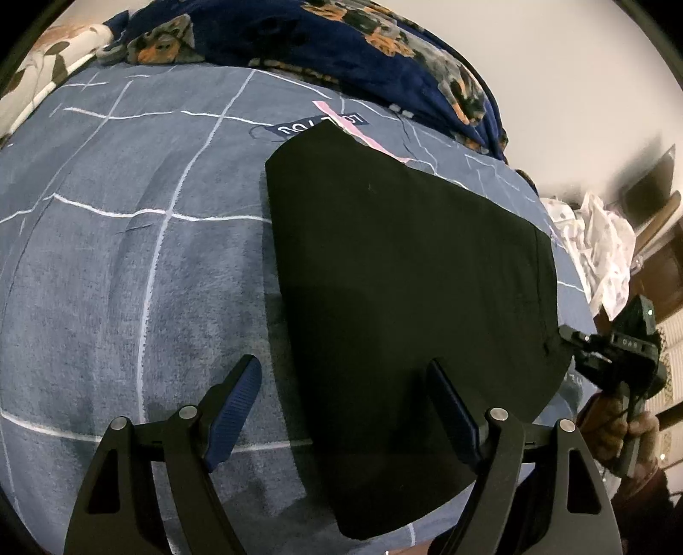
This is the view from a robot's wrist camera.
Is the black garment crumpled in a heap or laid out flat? The black garment is laid out flat in a neat shape.
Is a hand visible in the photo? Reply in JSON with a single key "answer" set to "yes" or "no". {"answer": "yes"}
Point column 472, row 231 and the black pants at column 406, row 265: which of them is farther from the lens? Point column 472, row 231.
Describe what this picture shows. A black piece of clothing lies on a bed with a blue-grey cover patterned with white lines, with a dark blue patterned blanket behind it and gripper devices at the bottom and right.
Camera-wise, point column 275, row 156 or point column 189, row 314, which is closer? Point column 189, row 314.
